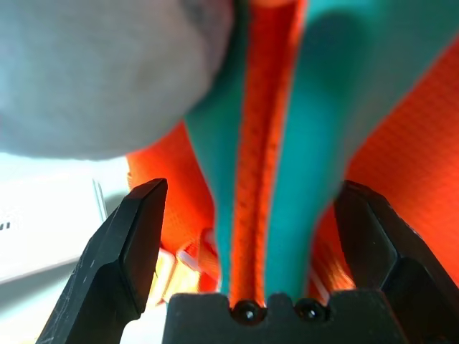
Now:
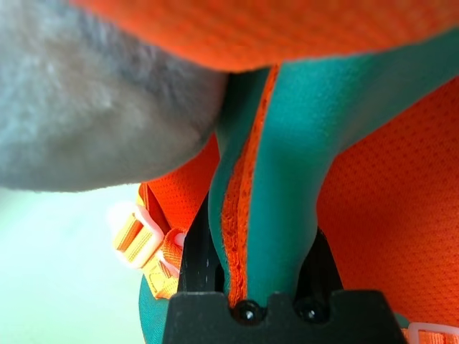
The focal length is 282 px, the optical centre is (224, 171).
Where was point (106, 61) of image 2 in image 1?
out of view
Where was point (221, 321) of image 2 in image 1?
on the gripper
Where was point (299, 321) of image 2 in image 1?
on the gripper
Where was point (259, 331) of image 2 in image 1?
on the gripper
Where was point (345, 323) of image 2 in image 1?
on the gripper
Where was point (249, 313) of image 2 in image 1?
on the gripper
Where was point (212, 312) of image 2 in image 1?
on the gripper
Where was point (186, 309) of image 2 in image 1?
on the gripper
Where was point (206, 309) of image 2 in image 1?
on the gripper
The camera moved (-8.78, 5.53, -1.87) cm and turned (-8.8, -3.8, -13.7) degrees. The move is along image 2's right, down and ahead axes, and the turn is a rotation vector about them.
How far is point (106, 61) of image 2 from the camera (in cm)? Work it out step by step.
Same point in image 1: out of view, so can't triangulate
Depth ≈ 5.5 cm
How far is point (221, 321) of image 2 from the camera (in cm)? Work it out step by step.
Same point in image 1: it moves with the camera, so can't triangulate
Depth ≈ 5.8 cm
